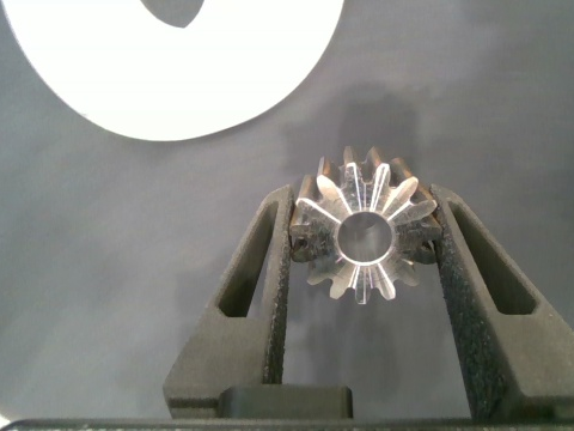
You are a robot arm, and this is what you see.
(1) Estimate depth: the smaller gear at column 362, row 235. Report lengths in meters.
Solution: About 0.102 m.
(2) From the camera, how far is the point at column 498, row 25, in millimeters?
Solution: I'd estimate 151 mm.
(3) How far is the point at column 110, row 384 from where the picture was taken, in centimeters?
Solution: Estimated at 22.6 cm.
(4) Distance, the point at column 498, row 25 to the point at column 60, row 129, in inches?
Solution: My estimate is 8.1 in.
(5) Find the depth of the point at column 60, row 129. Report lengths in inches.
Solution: The camera is 7.8 in from the point at column 60, row 129.
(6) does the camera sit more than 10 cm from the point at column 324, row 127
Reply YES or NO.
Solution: YES
